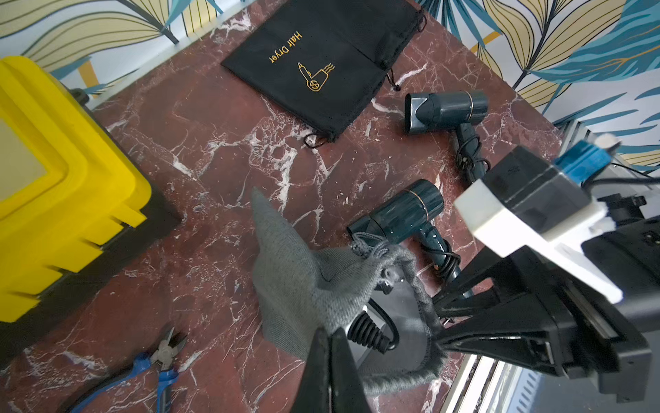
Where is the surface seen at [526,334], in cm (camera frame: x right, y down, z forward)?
(12.5, 7.7, 14.7)

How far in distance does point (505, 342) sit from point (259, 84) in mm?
467

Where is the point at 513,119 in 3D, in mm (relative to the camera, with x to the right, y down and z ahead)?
(432, -188, 541)

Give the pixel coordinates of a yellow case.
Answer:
(53, 161)

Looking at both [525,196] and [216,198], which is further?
[216,198]

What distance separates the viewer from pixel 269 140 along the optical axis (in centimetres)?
41.0

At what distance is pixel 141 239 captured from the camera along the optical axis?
0.957ft

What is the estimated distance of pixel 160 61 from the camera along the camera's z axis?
41.8 centimetres

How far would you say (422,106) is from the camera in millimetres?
430

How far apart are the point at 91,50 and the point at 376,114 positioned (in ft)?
1.544

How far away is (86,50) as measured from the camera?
1.119 ft

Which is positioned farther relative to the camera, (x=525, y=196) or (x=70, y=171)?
(x=70, y=171)

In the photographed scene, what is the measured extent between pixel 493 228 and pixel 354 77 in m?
0.426

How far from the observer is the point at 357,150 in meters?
0.440

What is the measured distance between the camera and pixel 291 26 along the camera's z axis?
45.9cm

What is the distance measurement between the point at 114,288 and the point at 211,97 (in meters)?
0.311

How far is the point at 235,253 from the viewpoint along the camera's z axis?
356mm

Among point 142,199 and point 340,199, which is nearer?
point 142,199
